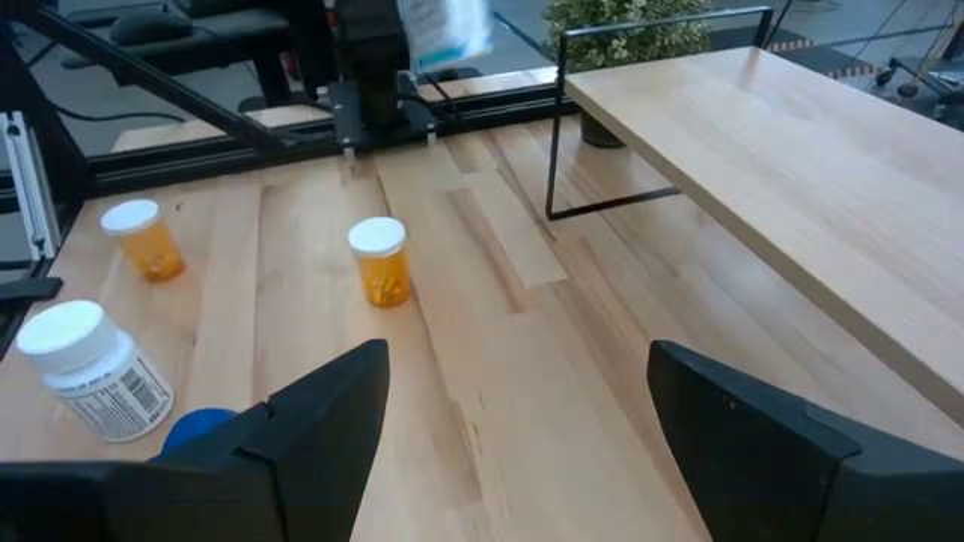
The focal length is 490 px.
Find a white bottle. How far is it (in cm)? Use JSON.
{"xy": [101, 377], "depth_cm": 29.5}
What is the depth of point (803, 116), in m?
0.343
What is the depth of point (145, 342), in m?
0.399
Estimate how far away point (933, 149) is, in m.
0.304
